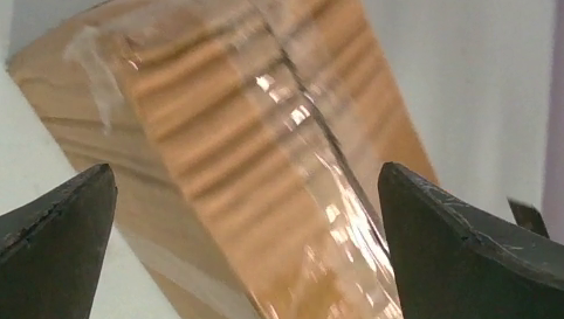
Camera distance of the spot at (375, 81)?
It's 25.8 cm away.
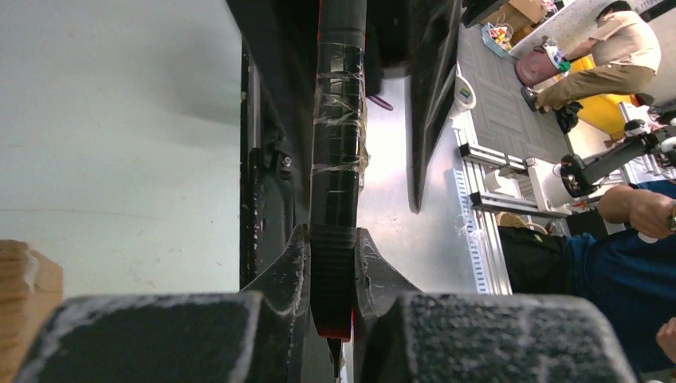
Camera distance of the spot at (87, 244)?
It's 35.4 cm away.
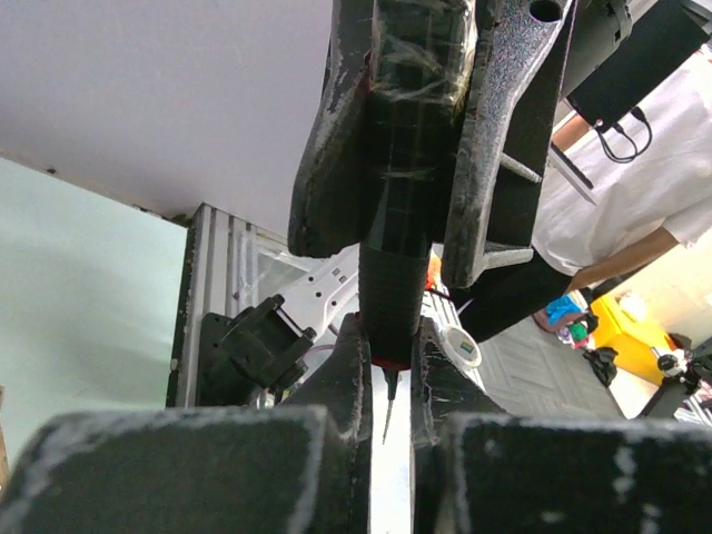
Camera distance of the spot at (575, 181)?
It's 101.3 cm away.
